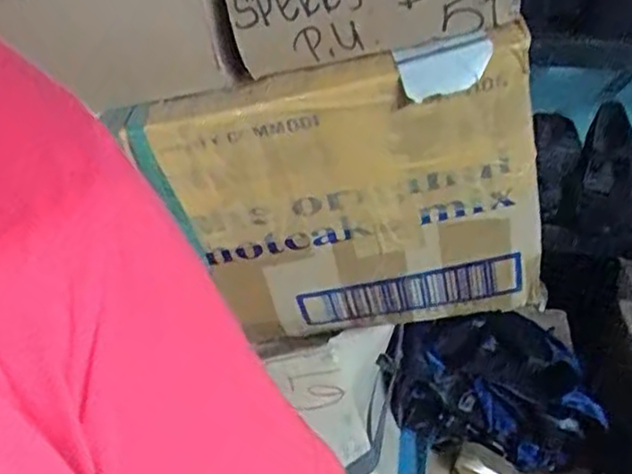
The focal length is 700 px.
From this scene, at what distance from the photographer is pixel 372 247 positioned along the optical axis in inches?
18.66

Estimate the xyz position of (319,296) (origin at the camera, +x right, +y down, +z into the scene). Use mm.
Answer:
(3, 42, 501)

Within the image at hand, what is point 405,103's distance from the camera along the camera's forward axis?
411 mm

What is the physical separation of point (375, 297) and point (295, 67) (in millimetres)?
174

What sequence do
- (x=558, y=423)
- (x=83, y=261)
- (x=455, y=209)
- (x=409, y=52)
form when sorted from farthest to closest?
(x=558, y=423), (x=455, y=209), (x=409, y=52), (x=83, y=261)

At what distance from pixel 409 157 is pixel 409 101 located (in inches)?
1.46

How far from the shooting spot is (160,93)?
454mm

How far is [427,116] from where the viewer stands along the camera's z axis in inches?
16.36

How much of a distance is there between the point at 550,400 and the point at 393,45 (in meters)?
0.310

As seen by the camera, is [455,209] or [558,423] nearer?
[455,209]

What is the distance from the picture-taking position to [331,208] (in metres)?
0.456

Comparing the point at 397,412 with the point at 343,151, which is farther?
the point at 397,412

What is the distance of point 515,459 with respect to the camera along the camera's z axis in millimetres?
577

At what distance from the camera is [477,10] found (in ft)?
1.360

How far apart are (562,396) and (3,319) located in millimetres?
479

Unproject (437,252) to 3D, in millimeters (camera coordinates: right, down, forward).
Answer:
(82, 11, 473)

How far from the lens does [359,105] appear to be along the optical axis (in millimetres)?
415

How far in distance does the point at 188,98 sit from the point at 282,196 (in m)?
0.086

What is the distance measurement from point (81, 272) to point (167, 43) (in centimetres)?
29.3

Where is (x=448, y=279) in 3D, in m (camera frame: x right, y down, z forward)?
(0.093, 0.030, 0.493)

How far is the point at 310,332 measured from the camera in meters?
0.526

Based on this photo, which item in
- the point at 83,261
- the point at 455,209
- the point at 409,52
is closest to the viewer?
the point at 83,261
